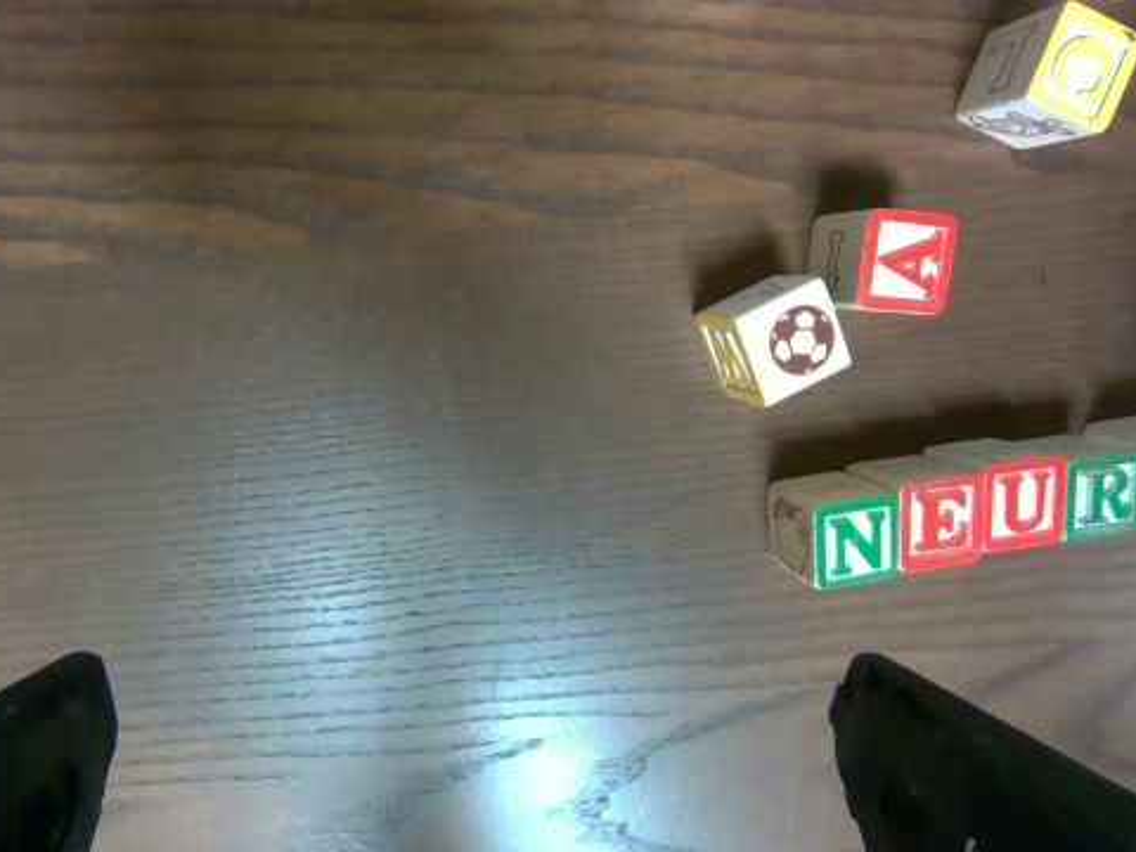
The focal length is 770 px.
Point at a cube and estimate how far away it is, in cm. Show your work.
Position in the image: (1054, 69)
Endpoints: (983, 45), (1116, 107)
Size in the image = sqrt((1116 - 983)^2 + (107 - 45)^2) = 147 px
Real size ≈ 4.3 cm
Depth = focal length * real size / size in the image = 770 * 4.3 / 147 = 22.5 cm
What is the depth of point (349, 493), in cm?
25.3
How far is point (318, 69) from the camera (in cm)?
22.9
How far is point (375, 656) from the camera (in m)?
0.27
